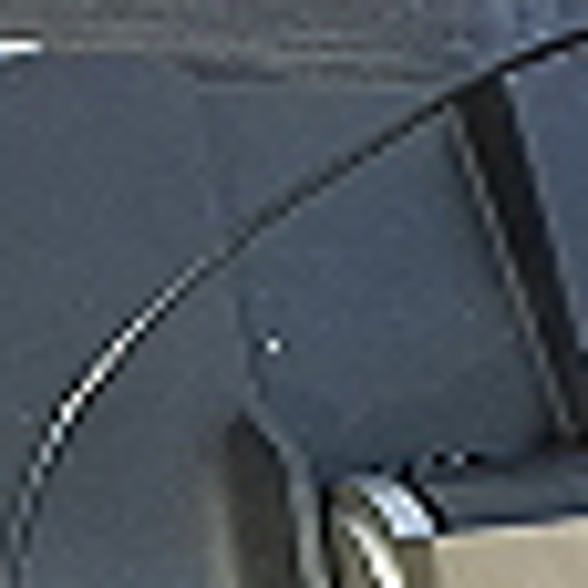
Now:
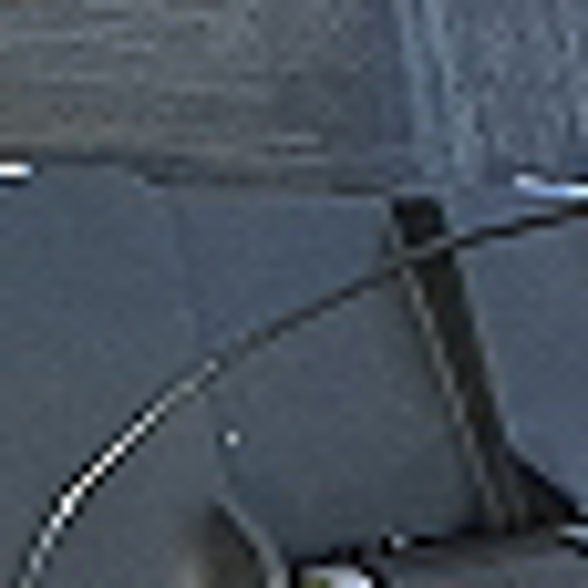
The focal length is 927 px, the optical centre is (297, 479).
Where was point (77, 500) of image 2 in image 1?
[81, 403]
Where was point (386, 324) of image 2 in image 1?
[444, 219]
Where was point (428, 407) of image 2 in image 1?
[490, 312]
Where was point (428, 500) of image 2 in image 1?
[489, 416]
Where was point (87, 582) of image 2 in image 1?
[98, 495]
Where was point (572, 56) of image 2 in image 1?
out of view
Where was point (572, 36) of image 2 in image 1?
out of view
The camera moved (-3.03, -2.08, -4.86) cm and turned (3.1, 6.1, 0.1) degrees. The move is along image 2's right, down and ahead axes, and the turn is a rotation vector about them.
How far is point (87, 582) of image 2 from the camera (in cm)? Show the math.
In image 1: (98, 495)
Lens distortion: small
Corrected for the turn = (98, 495) rotated by (-3.1, -6.1, -0.1) degrees = (-9, 547)
Disparity in x = -9 - 87 = -96 px
Pixels from centre = -9 - 297 = -306 px
Depth = (focal length × move right - pixels from centre × move ahead) / disparity = (927 × (-3.03) - (-306) × (-4.86)) / (-96) = (-2808.81 - 1487.16) / (-96) = -4295.97 / (-96) = 44.7 cm
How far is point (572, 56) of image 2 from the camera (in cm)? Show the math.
In image 1: out of view, so can't triangulate
Depth by eye ≈ 103.9 cm
